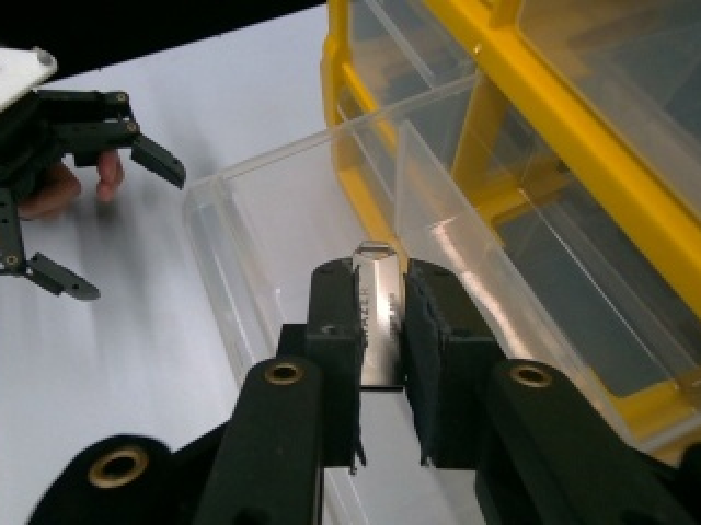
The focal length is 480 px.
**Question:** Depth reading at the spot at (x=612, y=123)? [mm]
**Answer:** about 124 mm

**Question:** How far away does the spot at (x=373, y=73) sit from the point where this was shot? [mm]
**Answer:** about 256 mm

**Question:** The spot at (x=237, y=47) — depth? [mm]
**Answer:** about 483 mm

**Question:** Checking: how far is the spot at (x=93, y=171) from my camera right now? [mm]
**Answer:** about 407 mm

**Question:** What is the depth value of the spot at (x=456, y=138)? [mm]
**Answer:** about 190 mm

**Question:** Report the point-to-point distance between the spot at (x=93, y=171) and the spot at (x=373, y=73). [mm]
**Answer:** about 283 mm

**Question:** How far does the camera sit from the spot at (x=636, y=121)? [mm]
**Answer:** about 118 mm

